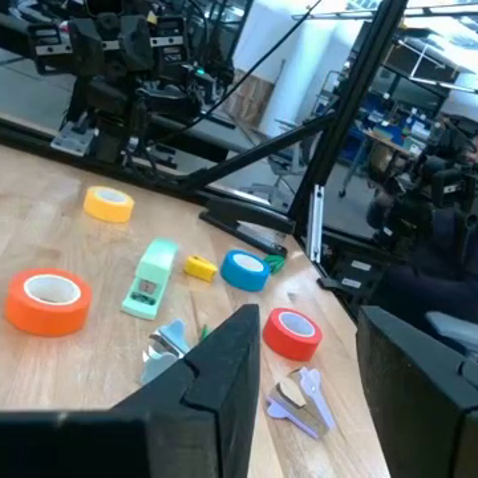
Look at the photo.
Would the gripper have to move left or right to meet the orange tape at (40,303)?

left

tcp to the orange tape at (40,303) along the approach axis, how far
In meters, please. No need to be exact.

around 0.20 m

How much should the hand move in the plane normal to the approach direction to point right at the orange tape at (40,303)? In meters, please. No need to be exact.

left: 0.18 m / down: 0.10 m

